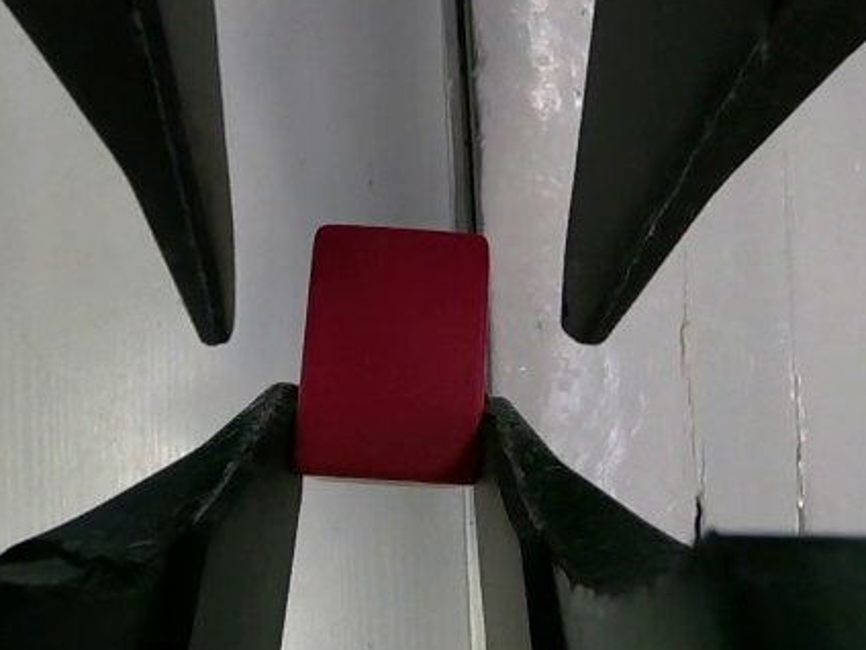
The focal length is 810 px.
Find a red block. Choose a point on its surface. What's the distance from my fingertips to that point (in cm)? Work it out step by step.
Where the fingertips would meet: pixel (387, 412), depth ≈ 14.9 cm
Red block: pixel (395, 336), depth ≈ 13.2 cm
Forward = object depth − fingertip depth = 13.2 − 14.9 = -1.7 cm
Right of the fingertips ≈ 0.2 cm
Down from the fingertips ≈ -1.4 cm
Total distance = √(forward² + right² + down²) = √((-1.7)² + 0.2² + (-1.4)²) = 2.2 cm
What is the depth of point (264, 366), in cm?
32.3
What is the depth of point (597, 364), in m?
0.346
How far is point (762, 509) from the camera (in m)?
0.365
